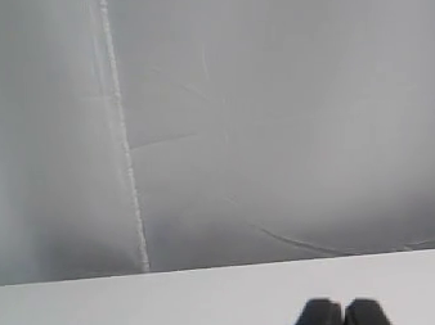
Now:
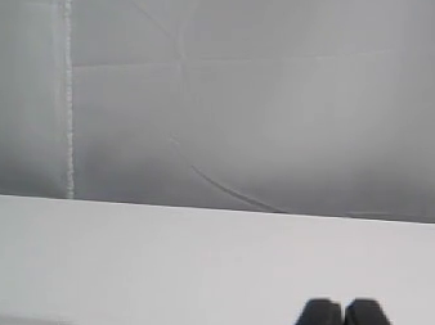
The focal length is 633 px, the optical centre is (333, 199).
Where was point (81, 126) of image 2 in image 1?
[145, 202]
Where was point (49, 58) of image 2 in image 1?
[108, 145]
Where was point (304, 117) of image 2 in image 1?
[350, 159]
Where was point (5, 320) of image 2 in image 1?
out of view
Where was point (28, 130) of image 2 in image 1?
[99, 214]
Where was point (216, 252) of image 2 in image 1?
[287, 306]
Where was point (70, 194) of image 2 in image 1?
[146, 267]
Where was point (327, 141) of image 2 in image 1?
[376, 179]
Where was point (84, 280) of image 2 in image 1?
out of view
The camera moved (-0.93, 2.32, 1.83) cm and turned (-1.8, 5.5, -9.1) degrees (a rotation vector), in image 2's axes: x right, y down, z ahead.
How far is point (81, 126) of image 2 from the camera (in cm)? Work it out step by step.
In image 1: (145, 202)
Lens distortion: small
Corrected for the turn = (145, 202) rotated by (1.8, -5.5, 9.1) degrees = (80, 146)
Shift in y = 146 - 126 = 20 px
Pixels from centre = 146 - 199 = -53 px
Depth = (focal length * move down - pixels from centre * move ahead) / shift = (633 * 2.32 - (-53) * 1.83) / 20 = (1468.56 - (-96.99)) / 20 = 1565.55 / 20 = 78.3 cm
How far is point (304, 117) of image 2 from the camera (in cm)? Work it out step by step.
In image 1: (350, 159)
Lens distortion: small
Corrected for the turn = (350, 159) rotated by (1.8, -5.5, 9.1) degrees = (297, 137)
Shift in y = 137 - 117 = 20 px
Pixels from centre = 137 - 199 = -62 px
Depth = (focal length * move down - pixels from centre * move ahead) / shift = (633 * 2.32 - (-62) * 1.83) / 20 = (1468.56 - (-113.46)) / 20 = 1582.02 / 20 = 79.1 cm
